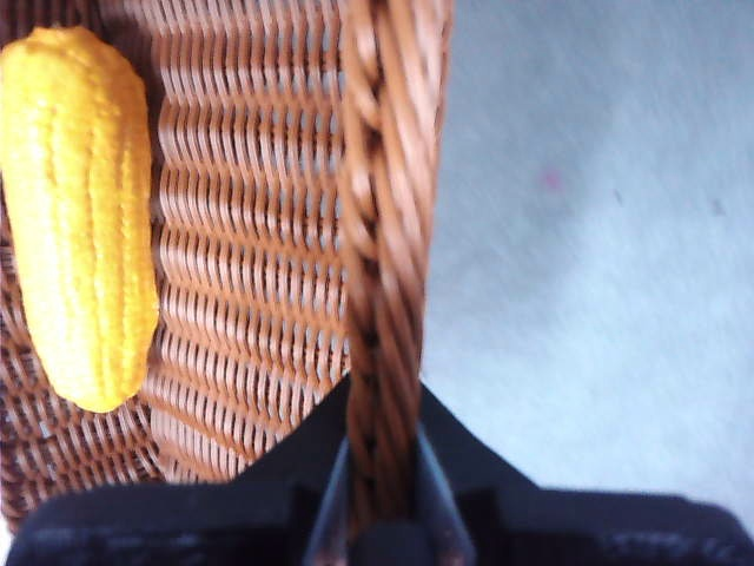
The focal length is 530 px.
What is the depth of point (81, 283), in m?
0.189
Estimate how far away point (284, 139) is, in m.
0.170
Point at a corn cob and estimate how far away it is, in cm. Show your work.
Location: (81, 212)
Edges: (68, 28), (88, 411)
Apparent size = sqrt((88 - 68)^2 + (411 - 28)^2) = 384 px
Actual size ≈ 13.8 cm
Depth = focal length * actual size / apparent size = 530 * 13.8 / 384 = 19.0 cm
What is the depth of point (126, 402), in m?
0.232
